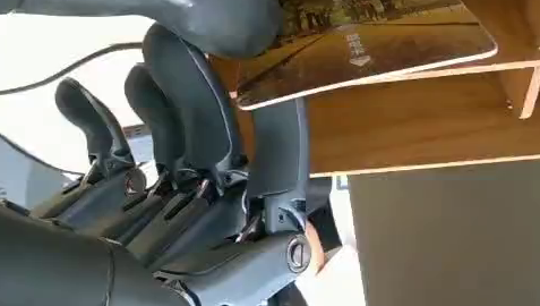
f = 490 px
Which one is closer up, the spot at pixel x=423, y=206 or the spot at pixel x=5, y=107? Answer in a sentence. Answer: In the comparison between the spot at pixel x=423, y=206 and the spot at pixel x=5, y=107, the closer to the camera is the spot at pixel x=423, y=206.
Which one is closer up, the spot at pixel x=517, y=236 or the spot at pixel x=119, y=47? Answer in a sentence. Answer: In the comparison between the spot at pixel x=517, y=236 and the spot at pixel x=119, y=47, the closer to the camera is the spot at pixel x=517, y=236.
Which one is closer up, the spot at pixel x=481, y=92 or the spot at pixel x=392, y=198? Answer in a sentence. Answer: In the comparison between the spot at pixel x=481, y=92 and the spot at pixel x=392, y=198, the closer to the camera is the spot at pixel x=481, y=92.
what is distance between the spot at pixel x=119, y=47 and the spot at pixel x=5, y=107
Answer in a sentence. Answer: The spot at pixel x=119, y=47 and the spot at pixel x=5, y=107 sit about 0.129 m from each other.
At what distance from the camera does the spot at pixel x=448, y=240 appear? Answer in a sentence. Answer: From the lens, the spot at pixel x=448, y=240 is about 0.279 m away.
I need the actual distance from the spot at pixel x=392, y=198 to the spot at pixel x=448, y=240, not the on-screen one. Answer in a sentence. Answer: A string stretched from the spot at pixel x=392, y=198 to the spot at pixel x=448, y=240 would measure 0.042 m.
